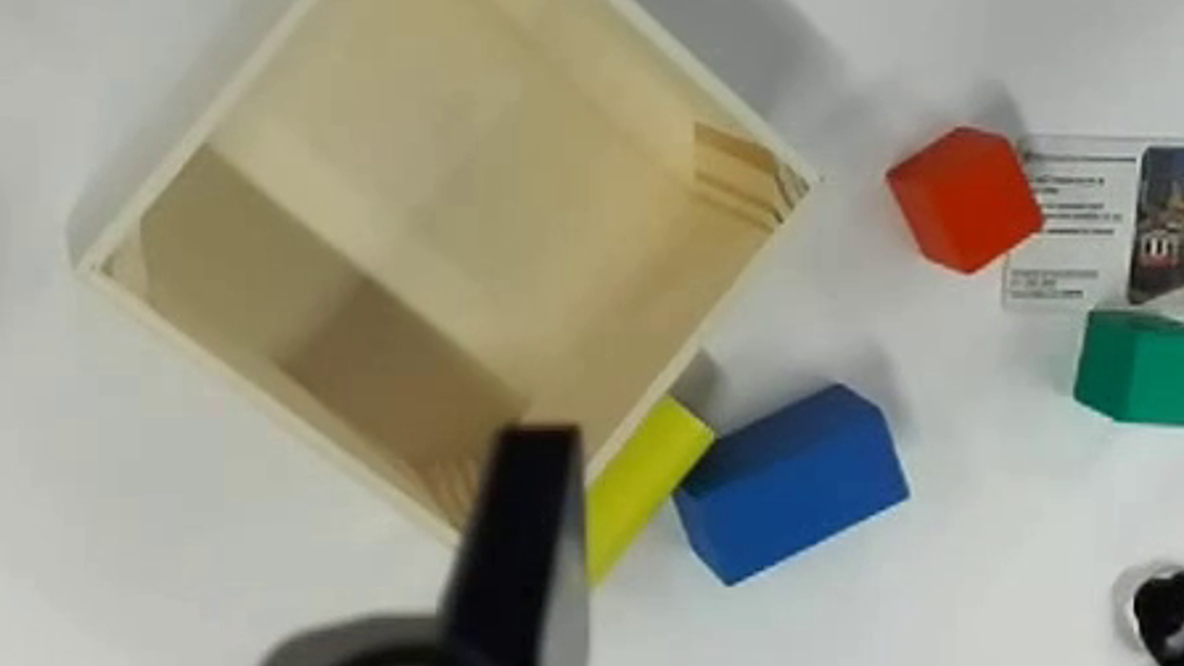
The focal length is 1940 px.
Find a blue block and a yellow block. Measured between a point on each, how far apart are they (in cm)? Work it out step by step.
Blue block: at (796, 474), depth ~ 54.0 cm
Yellow block: at (667, 442), depth ~ 52.6 cm
Difference across the image ~ 3.7 cm
Depth difference = 54.0 - 52.6 = 1.4 cm
Distance = sqrt(difference across the image**2 + depth difference**2) = sqrt(3.7**2 + 1.4**2) = 4.0 cm
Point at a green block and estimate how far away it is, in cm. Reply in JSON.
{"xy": [1148, 355], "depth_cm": 57.5}
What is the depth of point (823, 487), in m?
0.54
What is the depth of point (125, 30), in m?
0.48
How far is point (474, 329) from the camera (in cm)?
52.6
